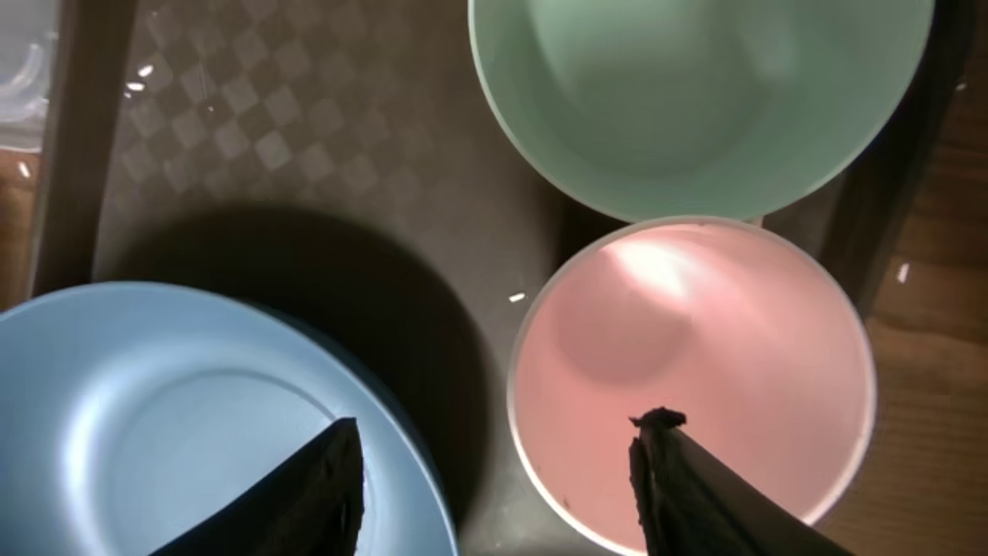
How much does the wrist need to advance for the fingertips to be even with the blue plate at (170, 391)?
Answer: around 9.7 centimeters
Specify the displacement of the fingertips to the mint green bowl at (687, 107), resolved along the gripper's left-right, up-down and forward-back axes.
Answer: 7.1 centimeters right; 5.2 centimeters up; 11.9 centimeters forward
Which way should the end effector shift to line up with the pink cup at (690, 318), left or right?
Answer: right
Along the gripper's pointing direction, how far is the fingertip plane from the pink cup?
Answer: around 8.9 centimeters
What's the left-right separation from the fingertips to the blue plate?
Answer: 13.4 centimeters left
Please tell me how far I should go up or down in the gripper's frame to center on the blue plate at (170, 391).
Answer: 6.0 centimeters down
